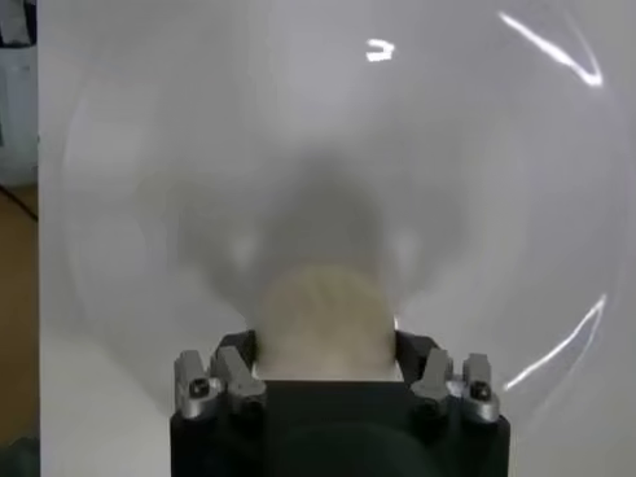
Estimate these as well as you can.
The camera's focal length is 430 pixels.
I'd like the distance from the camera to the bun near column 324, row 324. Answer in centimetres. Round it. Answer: ~23 centimetres
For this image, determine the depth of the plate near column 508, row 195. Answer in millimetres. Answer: ~265 millimetres
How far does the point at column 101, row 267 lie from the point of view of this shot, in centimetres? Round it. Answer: ~24 centimetres
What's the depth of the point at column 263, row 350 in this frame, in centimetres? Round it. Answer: ~23 centimetres
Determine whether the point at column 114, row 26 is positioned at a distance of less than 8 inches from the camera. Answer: no
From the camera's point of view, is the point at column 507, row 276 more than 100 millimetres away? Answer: yes
